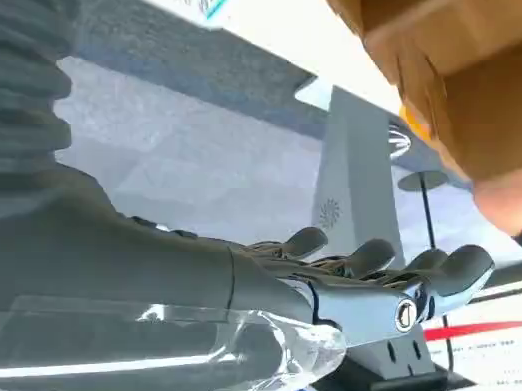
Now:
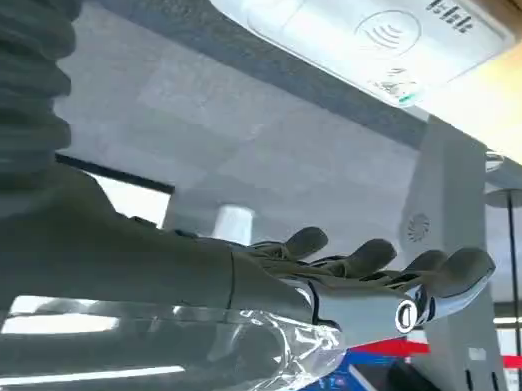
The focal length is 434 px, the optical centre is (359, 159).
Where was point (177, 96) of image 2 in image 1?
[58, 108]
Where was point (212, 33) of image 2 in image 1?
[88, 34]
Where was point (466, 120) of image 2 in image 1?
[301, 54]
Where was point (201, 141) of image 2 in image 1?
[94, 156]
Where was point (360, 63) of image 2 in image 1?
out of view
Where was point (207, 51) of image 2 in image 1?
[85, 54]
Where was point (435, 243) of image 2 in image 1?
[346, 226]
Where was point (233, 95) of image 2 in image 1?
[123, 101]
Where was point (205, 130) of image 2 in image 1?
[97, 143]
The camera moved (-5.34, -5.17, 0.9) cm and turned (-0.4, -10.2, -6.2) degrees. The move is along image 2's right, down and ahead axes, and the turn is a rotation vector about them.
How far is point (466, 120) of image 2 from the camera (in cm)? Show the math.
Same point in image 1: (301, 54)
Lens distortion: small
Without the rotation = (301, 54) rotated by (0.4, 10.2, 6.2) degrees = (390, 50)
Disparity in x = 390 − 466 = -76 px
Pixels from centre = 390 − 359 = 31 px
Depth = (focal length × move right − pixels from centre × move ahead) / disparity = (434 × (-5.34) − 31 × 0.9) / (-76) = (-2317.56 − 27.9) / (-76) = -2345.46 / (-76) = 30.9 cm
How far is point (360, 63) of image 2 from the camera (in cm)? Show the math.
Same point in image 1: out of view, so can't triangulate
Depth by eye ≈ 21.0 cm
